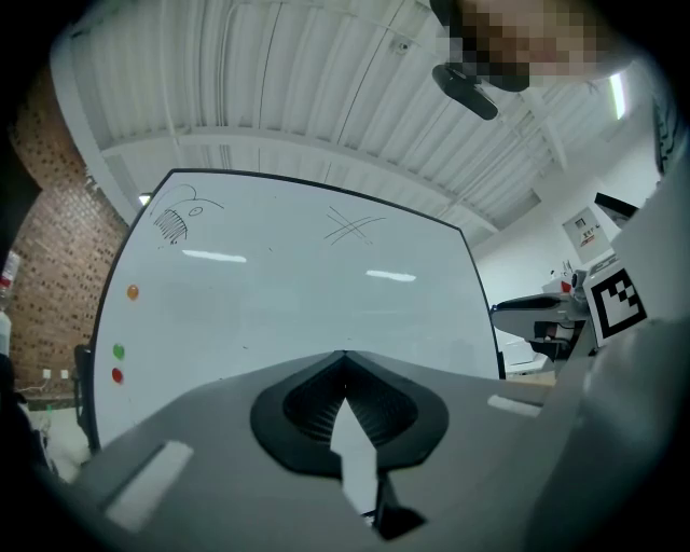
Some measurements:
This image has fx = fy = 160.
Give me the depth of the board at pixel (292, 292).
32 cm

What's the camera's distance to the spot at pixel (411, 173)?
171 cm

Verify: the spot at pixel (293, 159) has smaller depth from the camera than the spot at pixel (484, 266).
yes

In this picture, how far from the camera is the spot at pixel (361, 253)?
42 cm

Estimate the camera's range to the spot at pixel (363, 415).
8 cm

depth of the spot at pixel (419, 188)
178 cm

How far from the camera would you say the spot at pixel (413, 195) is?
203 cm

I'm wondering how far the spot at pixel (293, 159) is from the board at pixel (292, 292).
170 cm

